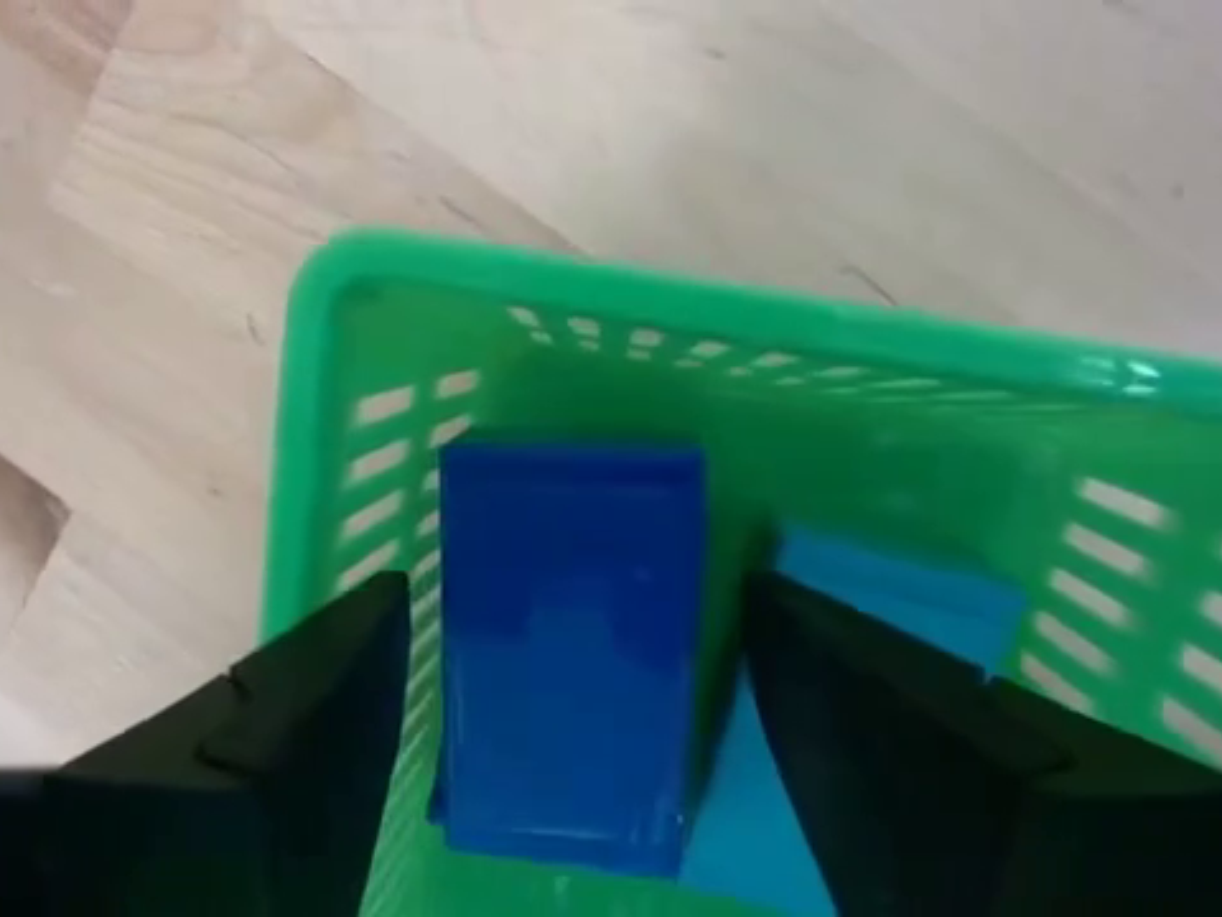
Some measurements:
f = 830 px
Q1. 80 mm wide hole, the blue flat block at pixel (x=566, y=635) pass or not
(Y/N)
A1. Y

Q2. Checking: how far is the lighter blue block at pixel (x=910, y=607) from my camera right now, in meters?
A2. 0.119 m

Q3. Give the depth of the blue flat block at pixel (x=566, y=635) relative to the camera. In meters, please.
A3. 0.109 m

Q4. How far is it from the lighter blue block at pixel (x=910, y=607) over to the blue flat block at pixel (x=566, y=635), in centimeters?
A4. 5.2 cm

